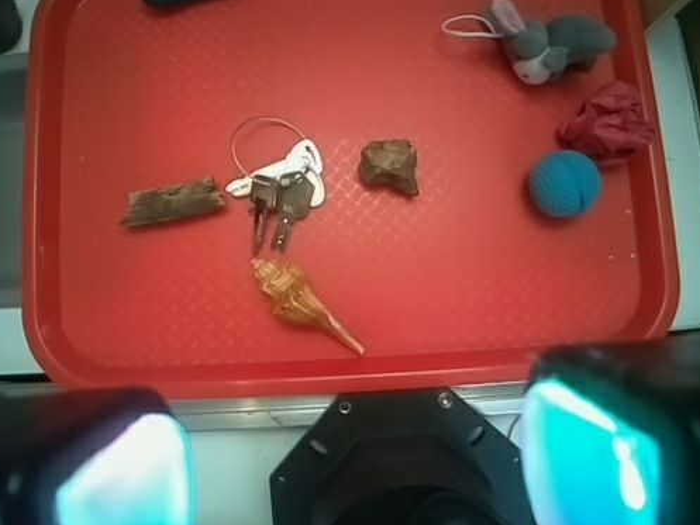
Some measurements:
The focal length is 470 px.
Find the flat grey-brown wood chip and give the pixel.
x=173, y=200
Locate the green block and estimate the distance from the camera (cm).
I don't see any green block in this image.
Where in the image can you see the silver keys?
x=279, y=194
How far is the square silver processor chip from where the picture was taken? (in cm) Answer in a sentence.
I can't spot any square silver processor chip.
